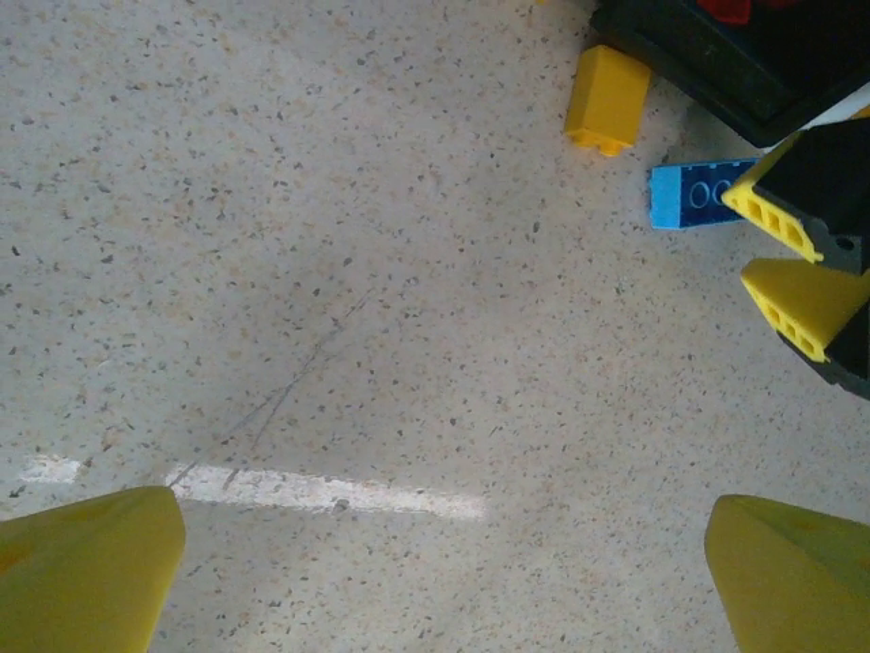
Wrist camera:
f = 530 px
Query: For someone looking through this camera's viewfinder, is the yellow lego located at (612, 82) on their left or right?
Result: Right.
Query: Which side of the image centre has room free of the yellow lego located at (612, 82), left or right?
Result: Left.
